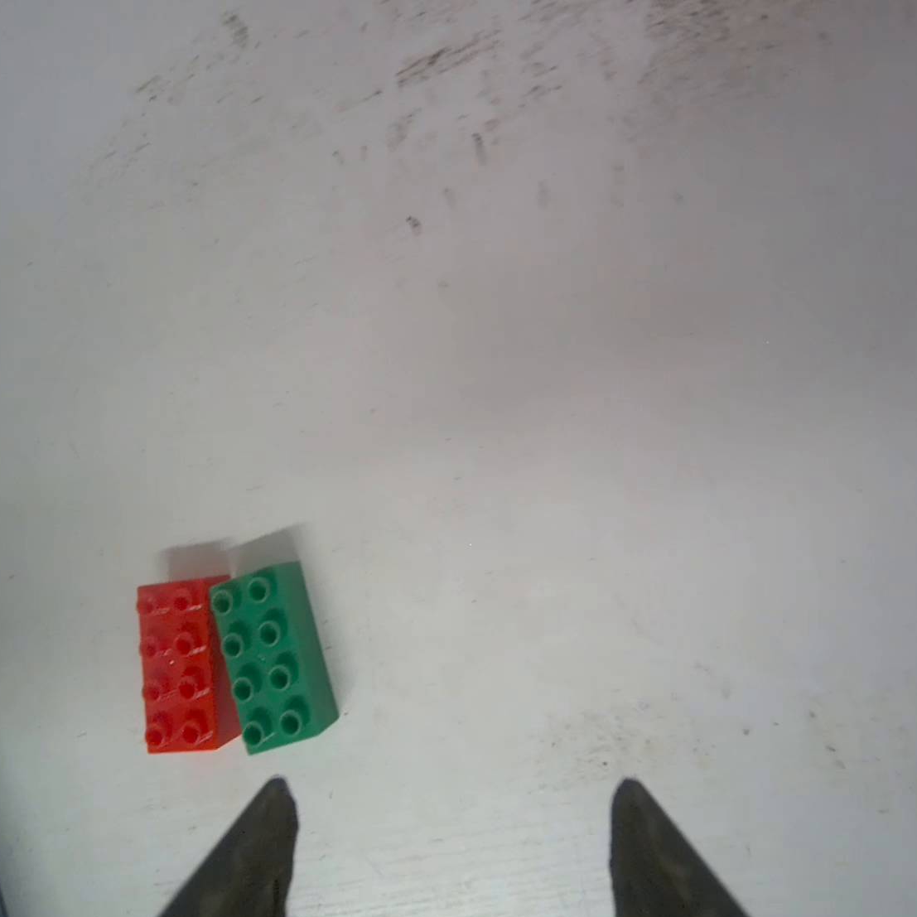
Say whether the arm needs to shift left or right to align with the red square lego brick at x=192, y=719.
[A] left
[B] right

[A] left

Say whether the arm needs to shift left or right to align with the green brick at x=269, y=644.
[A] right
[B] left

[B] left

Along the tool's pointing axis, how far past the tip is the green brick at x=269, y=644?
[A] 0.103 meters
[B] 0.292 meters
[C] 0.173 meters
[D] 0.491 meters

[A] 0.103 meters

